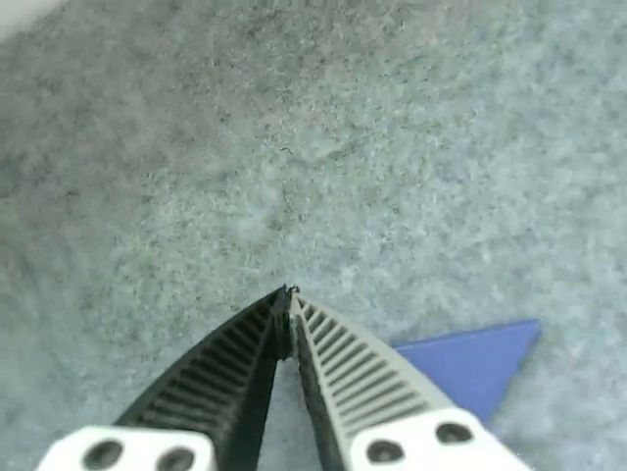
**how far away is the point at (409, 68) from the camera in this shot
Answer in millimetres.**
around 142 mm

**how far away is the point at (235, 81) from the camera in this shot
Answer in millimetres.**
around 158 mm

**how far away is the point at (132, 378) from the camera in this shot
Answer in millimetres.**
around 140 mm

**how far away is the point at (347, 223) from the camera in this shot
Answer in millimetres.**
around 135 mm

**how far away is the point at (43, 99) from the camera in this shot
Answer in millimetres.**
around 180 mm

